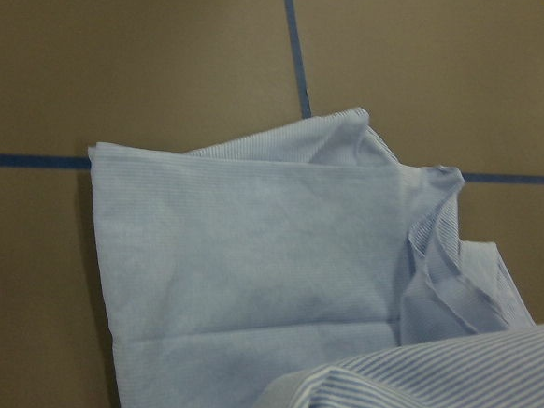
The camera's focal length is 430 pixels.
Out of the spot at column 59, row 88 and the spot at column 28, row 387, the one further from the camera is the spot at column 59, row 88.
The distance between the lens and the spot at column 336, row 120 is 398 mm.
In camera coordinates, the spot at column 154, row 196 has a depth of 316 mm.
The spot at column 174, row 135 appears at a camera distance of 350 mm.
